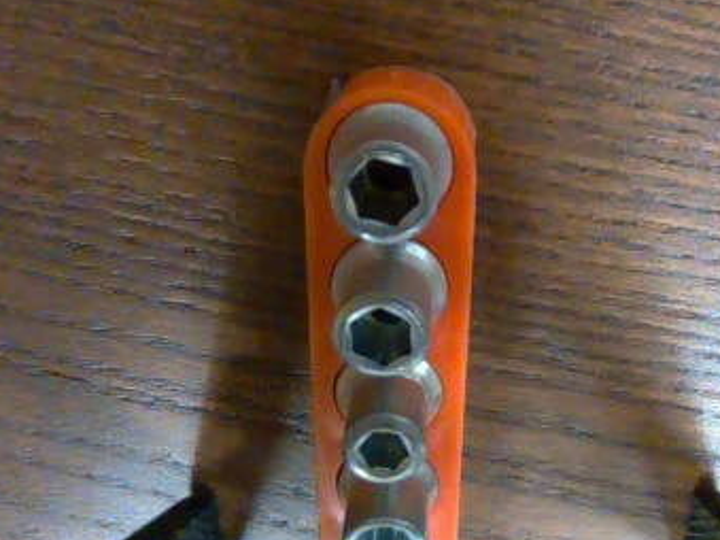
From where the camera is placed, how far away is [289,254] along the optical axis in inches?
3.21

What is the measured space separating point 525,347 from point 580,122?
0.092ft

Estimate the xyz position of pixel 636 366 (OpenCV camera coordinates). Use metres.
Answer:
(0.034, 0.012, 0.082)

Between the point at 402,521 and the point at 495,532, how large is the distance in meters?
0.032

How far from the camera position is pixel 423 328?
6.1cm

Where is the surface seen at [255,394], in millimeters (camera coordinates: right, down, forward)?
(-13, 16, 90)

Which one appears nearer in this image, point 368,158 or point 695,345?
point 368,158

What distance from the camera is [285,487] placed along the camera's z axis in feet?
0.315

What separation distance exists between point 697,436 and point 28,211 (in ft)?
0.283

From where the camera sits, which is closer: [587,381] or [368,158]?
[368,158]

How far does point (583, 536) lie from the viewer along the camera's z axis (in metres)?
0.094

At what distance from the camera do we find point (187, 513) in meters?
0.089

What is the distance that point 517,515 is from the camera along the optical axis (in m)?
0.093

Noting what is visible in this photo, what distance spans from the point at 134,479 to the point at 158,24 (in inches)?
2.36

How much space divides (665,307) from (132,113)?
6.4 cm

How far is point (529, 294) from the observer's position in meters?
0.080

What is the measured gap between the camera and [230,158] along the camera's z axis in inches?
3.07

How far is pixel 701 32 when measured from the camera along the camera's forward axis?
0.217 ft

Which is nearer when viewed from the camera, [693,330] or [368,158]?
[368,158]

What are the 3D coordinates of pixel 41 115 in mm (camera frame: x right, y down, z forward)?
(-34, -16, 79)

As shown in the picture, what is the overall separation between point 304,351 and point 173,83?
3.4 cm
